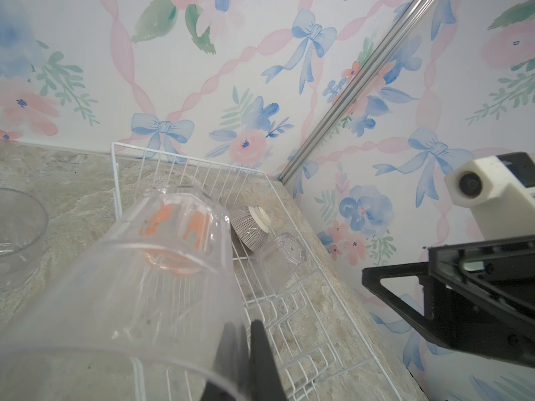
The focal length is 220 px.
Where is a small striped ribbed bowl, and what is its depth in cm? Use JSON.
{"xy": [249, 218], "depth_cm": 46.8}
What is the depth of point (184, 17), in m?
0.396
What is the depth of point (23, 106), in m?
0.378
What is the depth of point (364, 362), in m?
0.468
